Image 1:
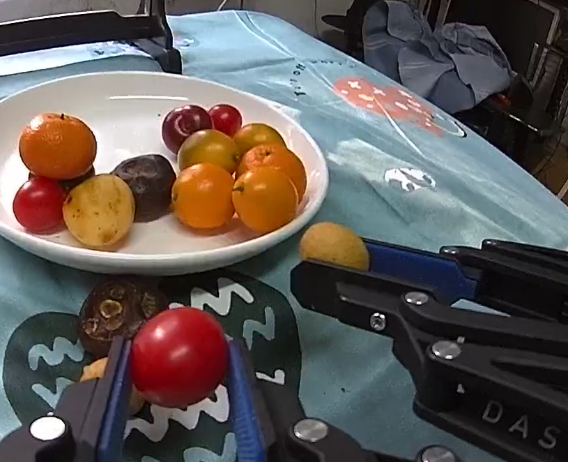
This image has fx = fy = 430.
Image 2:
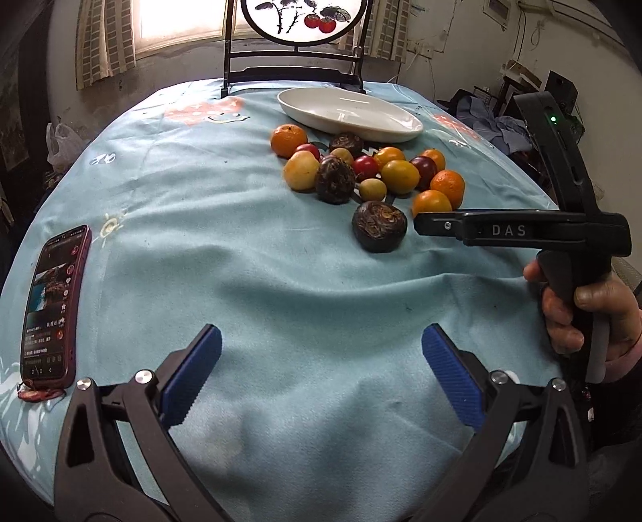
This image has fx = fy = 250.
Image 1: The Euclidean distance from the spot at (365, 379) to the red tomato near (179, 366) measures 5.1 inches.
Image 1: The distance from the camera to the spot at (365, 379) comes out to 8.1 inches.
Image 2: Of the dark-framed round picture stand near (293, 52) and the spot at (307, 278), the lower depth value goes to the spot at (307, 278).
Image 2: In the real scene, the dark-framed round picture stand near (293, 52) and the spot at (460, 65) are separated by 50.9 inches, point to point.
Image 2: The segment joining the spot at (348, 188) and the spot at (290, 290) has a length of 4.7 inches.
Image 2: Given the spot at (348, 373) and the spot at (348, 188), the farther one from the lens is the spot at (348, 188).
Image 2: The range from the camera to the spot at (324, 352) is 5.3 inches.
